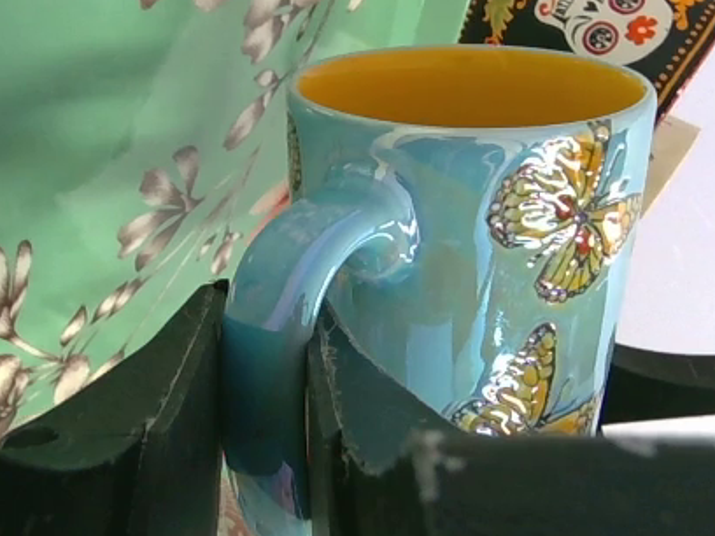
Out of the point at 573,345 and the point at 528,112, the one further from the camera is the point at 528,112.
In this image, the depth of the point at 235,119 is roughly 216 mm.
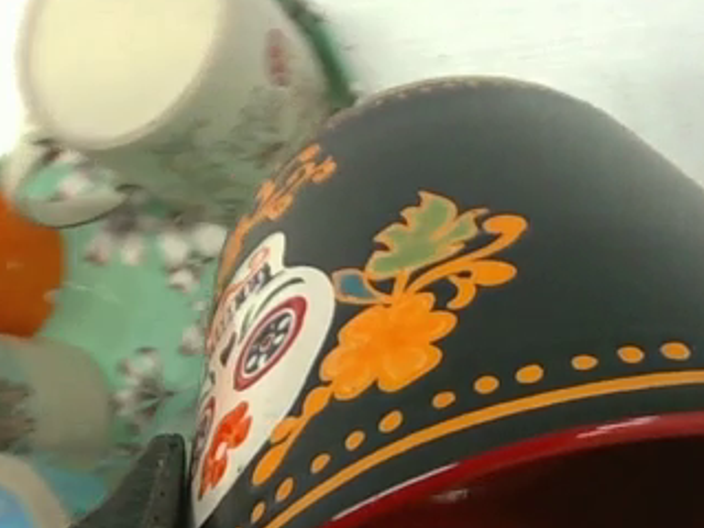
Out of the point at 93,317 and the point at 641,432, the one further from the camera is the point at 93,317.
In this image, the depth of the point at 438,128 is roughly 141 mm.
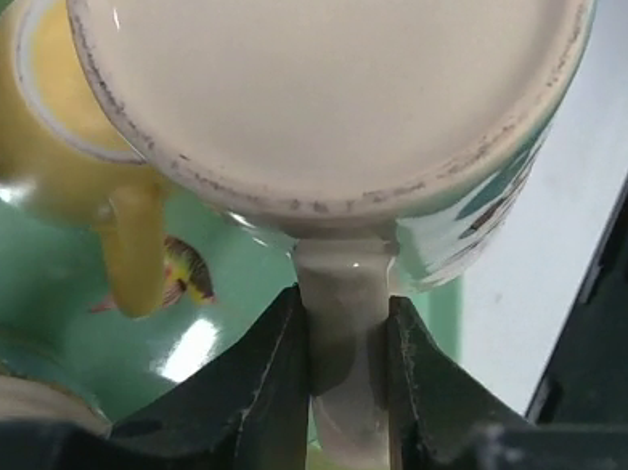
Out of the point at 37,76 and the point at 529,64, the one further from the camera is the point at 37,76.
In this image, the depth of the point at 554,81 is roughly 90 mm.
